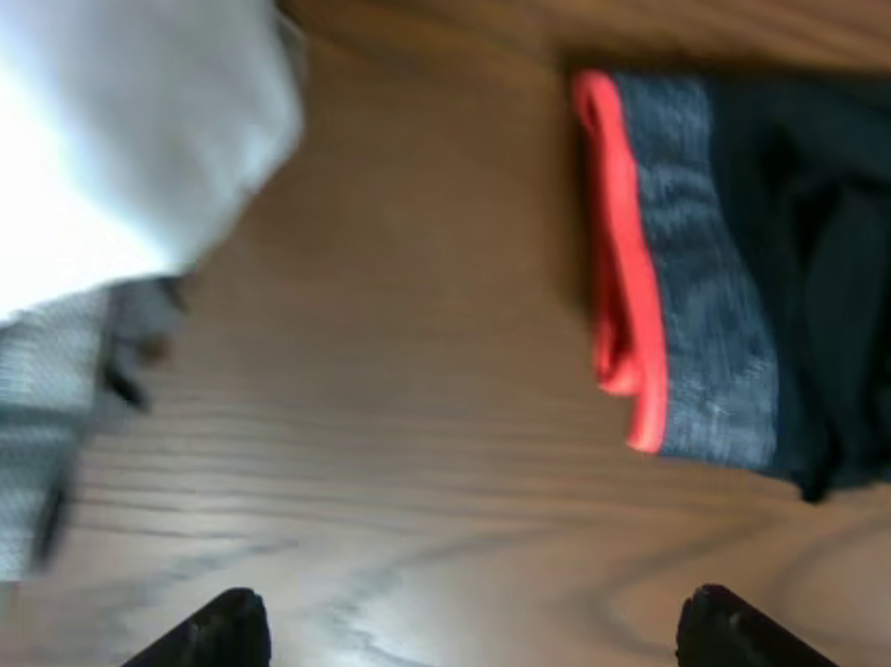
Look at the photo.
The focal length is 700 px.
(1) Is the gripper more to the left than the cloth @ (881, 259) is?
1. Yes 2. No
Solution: 1
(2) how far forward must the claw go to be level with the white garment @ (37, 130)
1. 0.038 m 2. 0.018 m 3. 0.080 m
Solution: 3
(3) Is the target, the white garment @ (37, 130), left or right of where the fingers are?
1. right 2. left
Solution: 2
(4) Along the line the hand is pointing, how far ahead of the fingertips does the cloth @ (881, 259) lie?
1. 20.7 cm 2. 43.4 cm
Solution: 1
